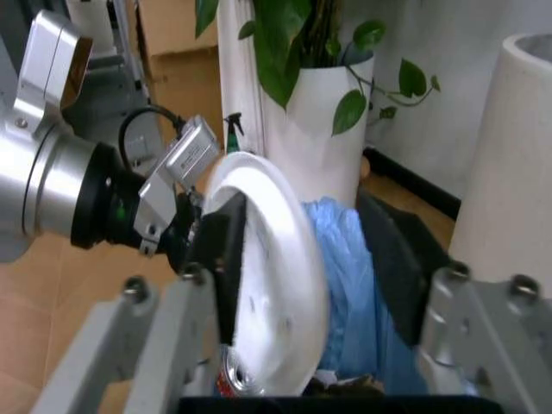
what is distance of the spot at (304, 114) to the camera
83.6 centimetres

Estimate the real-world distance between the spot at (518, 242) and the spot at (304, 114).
58.4 centimetres

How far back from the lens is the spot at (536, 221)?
33.3 centimetres

